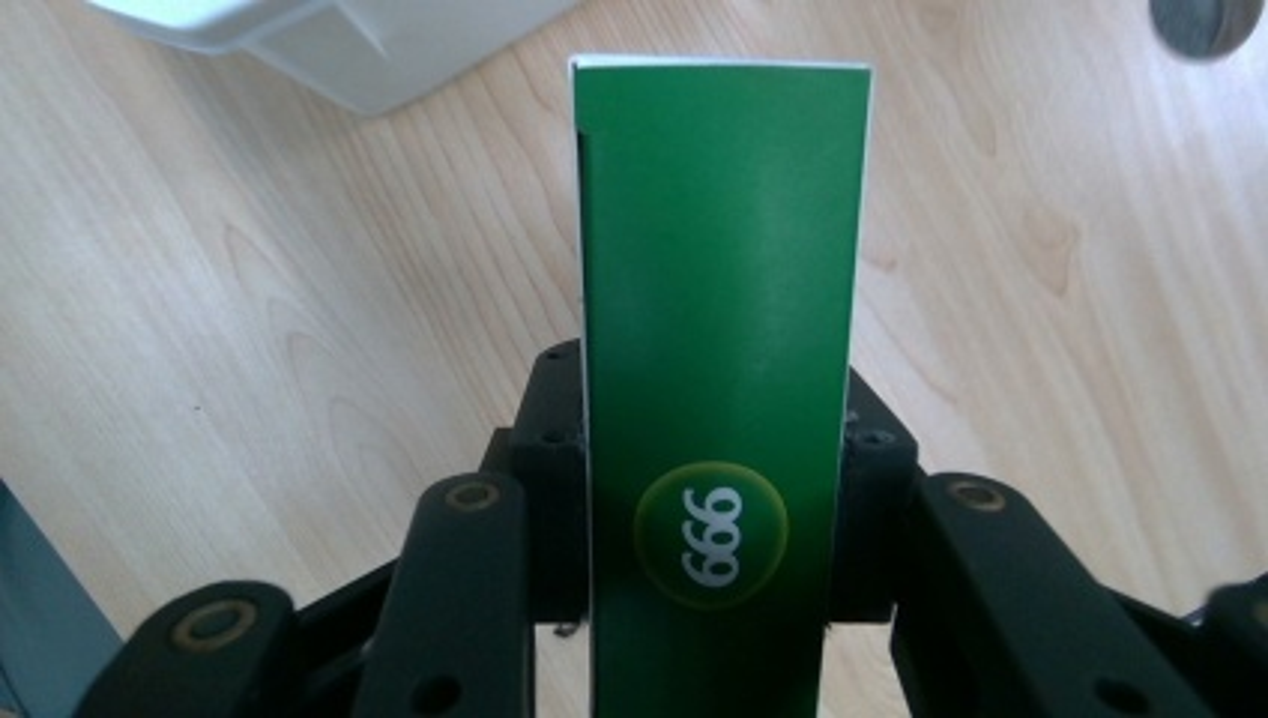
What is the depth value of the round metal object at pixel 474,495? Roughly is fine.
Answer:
approx. 9 centimeters
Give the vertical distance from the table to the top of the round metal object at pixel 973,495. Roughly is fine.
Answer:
approx. 18 centimeters
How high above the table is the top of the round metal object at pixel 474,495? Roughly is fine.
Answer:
approx. 17 centimeters
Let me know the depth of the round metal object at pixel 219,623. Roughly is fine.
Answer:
approx. 7 centimeters
